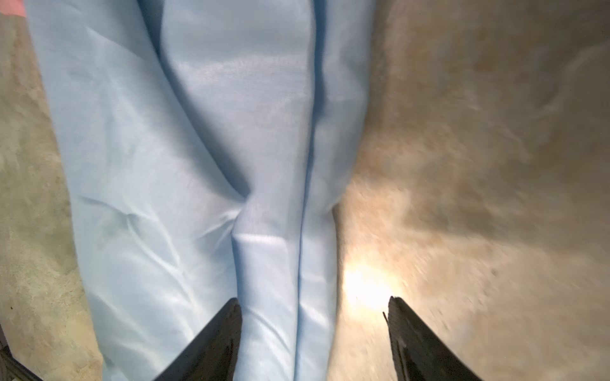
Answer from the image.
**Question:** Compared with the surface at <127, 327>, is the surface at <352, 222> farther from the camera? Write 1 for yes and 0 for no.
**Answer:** 0

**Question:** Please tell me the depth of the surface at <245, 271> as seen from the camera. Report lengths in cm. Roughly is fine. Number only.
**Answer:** 13

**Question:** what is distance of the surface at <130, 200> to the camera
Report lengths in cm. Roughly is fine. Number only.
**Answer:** 13

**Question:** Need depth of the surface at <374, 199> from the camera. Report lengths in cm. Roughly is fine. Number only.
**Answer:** 12

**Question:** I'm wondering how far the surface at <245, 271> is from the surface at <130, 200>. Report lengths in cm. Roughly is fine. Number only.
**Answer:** 8

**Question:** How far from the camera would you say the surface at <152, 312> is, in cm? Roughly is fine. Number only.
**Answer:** 16

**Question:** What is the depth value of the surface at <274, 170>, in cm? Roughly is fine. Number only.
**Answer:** 11

